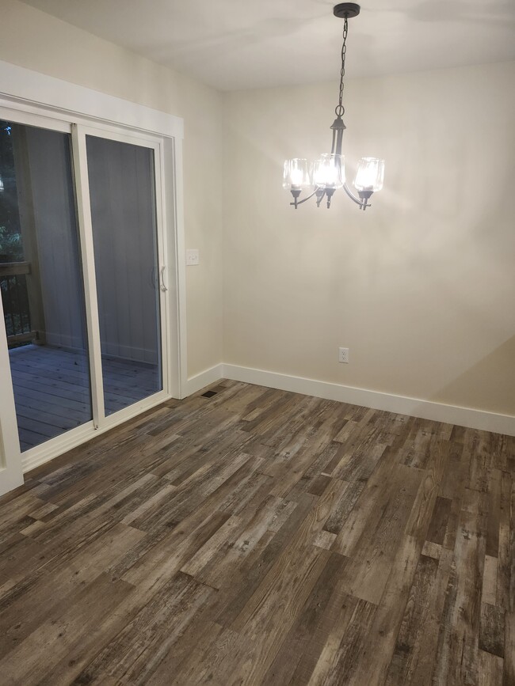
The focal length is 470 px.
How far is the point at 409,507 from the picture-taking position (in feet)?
8.34

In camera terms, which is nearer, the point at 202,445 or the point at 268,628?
the point at 268,628

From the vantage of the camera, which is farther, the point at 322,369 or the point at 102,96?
the point at 322,369

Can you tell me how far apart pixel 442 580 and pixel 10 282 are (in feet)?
8.55

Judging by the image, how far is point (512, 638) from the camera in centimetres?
175

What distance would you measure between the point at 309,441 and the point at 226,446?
0.59m

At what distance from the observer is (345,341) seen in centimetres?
388

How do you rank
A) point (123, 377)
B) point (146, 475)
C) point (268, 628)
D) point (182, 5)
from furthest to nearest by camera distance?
point (123, 377) → point (146, 475) → point (182, 5) → point (268, 628)

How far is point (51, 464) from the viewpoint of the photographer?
289 centimetres

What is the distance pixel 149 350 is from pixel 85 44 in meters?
2.05

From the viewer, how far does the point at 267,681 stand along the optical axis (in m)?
1.58

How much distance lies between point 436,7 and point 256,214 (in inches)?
79.9

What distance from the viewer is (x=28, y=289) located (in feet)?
8.80

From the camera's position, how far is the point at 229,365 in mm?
4480

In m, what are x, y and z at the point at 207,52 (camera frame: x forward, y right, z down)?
(2.95, -0.31, -1.83)

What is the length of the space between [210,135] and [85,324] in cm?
191

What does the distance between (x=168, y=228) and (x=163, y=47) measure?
3.93 feet

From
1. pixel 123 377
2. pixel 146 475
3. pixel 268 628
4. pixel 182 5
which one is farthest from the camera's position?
pixel 123 377

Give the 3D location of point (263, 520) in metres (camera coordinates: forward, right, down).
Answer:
(2.42, 0.03, 0.92)

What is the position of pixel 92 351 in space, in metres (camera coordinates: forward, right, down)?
(3.14, -1.11, 0.06)

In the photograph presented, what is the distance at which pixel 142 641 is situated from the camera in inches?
67.9

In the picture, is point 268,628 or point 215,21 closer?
point 268,628

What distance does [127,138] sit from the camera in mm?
3158
